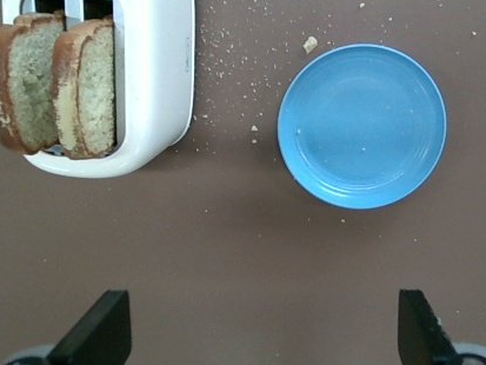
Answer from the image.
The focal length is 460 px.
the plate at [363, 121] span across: 19.6cm
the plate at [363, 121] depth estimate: 55.1cm
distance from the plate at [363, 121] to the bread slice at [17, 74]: 36.2cm
